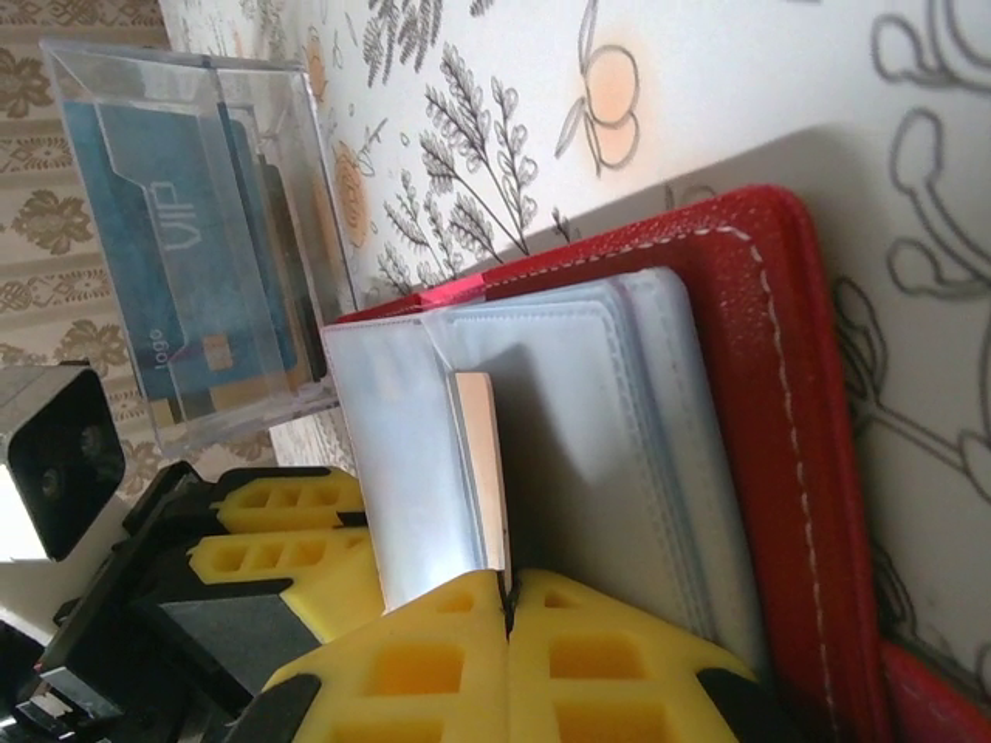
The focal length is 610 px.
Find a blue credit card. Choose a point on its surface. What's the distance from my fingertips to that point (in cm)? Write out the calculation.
Where the fingertips would meet: pixel (507, 601), depth ≈ 9.3 cm
Blue credit card: pixel (177, 209), depth ≈ 17.5 cm
Forward = object depth − fingertip depth = 17.5 − 9.3 = 8.2 cm
Right of the fingertips ≈ -9.5 cm
Down from the fingertips ≈ -8.3 cm
Straight-line distance = √(forward² + right² + down²) = √(8.2² + (-9.5)² + (-8.3)²) = 15.0 cm
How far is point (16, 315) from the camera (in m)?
0.637
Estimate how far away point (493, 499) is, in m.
0.096
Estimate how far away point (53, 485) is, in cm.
15.7
